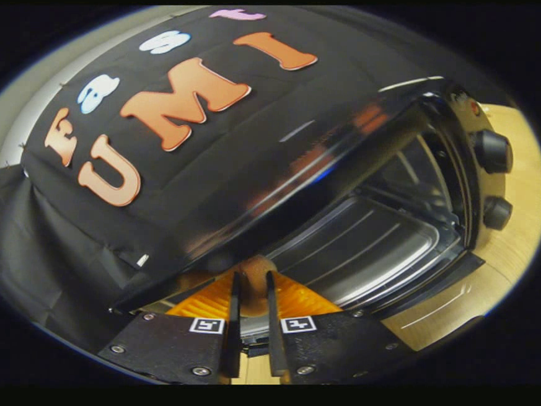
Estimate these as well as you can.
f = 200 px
The metal tray at (365, 245) has a depth from the camera of 0.18 meters.
The range from the camera to the spot at (391, 207) is 0.19 meters.
Looking at the spot at (194, 320) and the spot at (361, 232), what sits nearer the lens is the spot at (194, 320).
From where the picture was taken, the spot at (316, 225) is about 0.28 meters away.
Going straight from the spot at (194, 320) to the metal tray at (365, 245) covers 0.17 meters.
Seen from the camera, the spot at (285, 284) lies at a depth of 0.12 meters.
